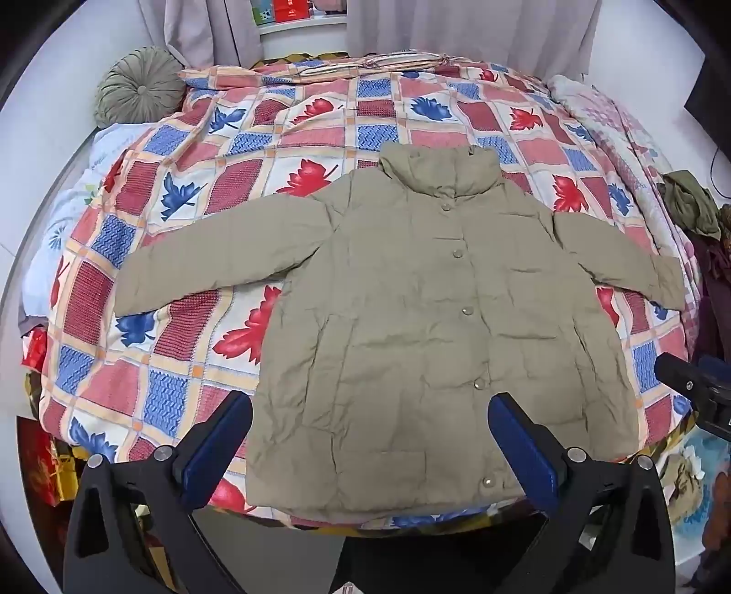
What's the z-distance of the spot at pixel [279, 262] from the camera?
The spot at pixel [279, 262] sits about 40 centimeters away.
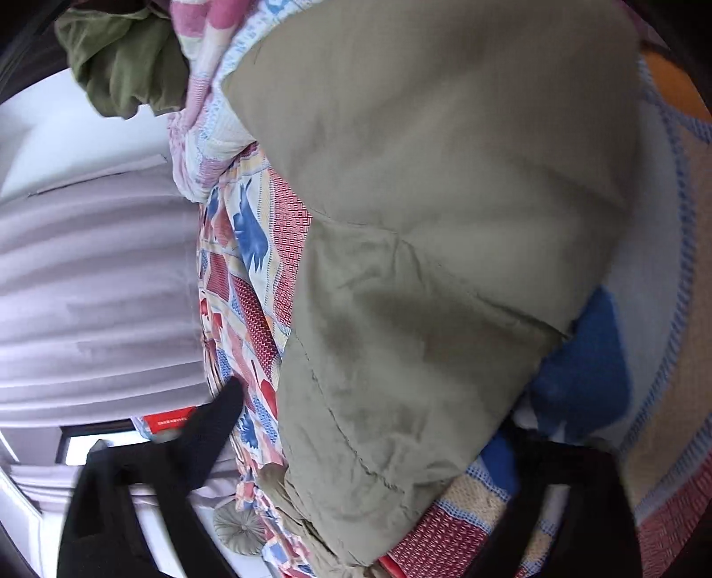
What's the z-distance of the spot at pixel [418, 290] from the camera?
The spot at pixel [418, 290] sits about 10 centimeters away.
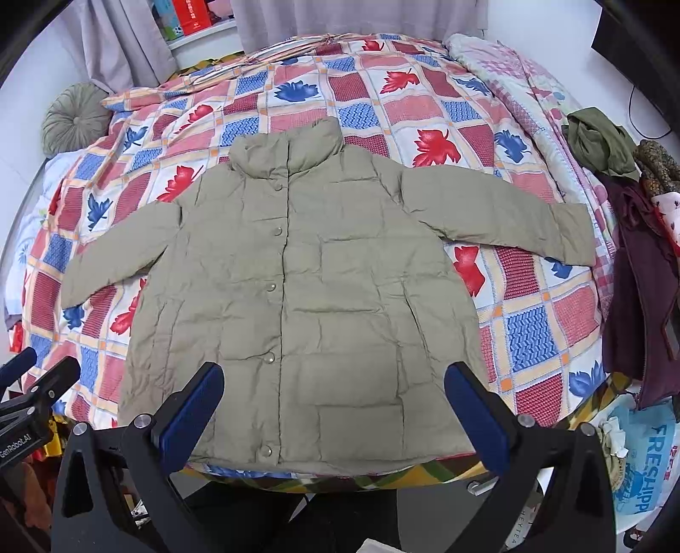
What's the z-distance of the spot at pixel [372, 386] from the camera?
The spot at pixel [372, 386] sits about 31 centimeters away.
